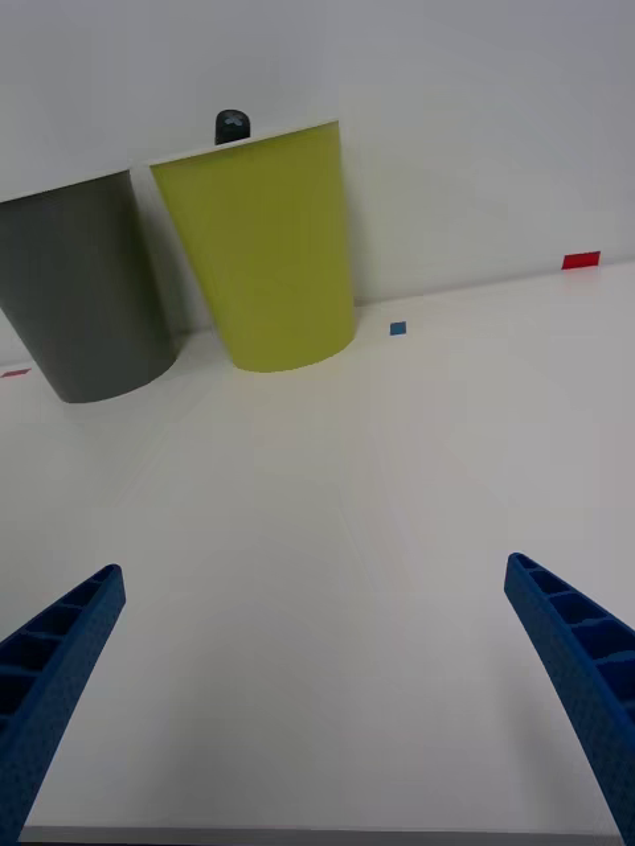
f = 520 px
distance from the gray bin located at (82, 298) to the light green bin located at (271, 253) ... 21.1 cm
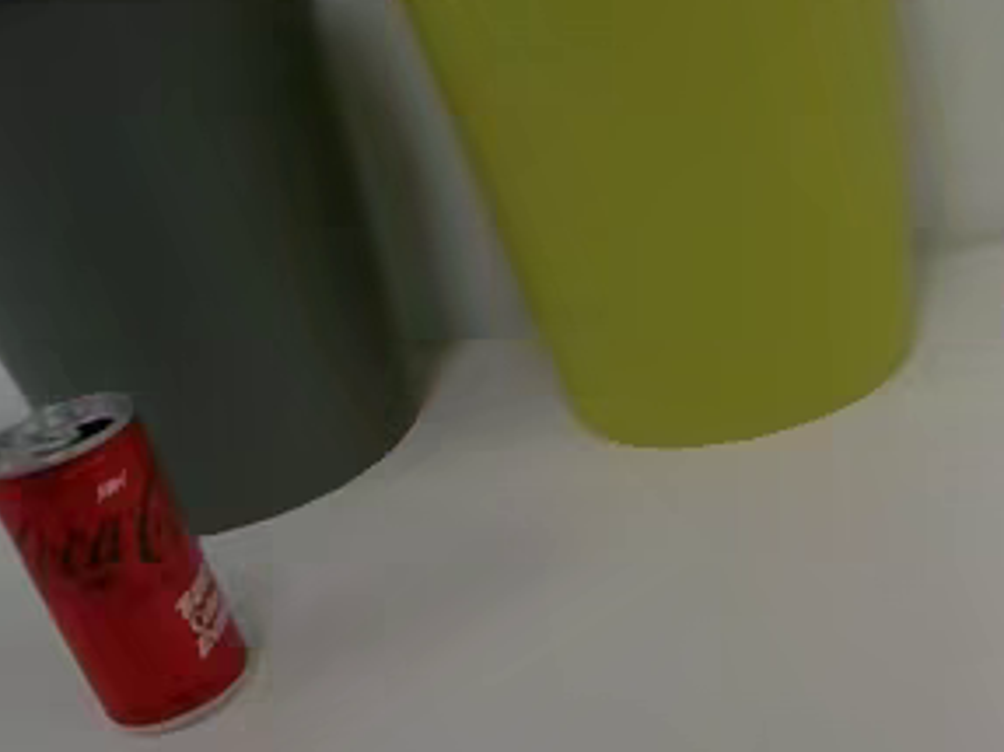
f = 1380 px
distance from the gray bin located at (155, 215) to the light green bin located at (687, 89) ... 20.8 cm
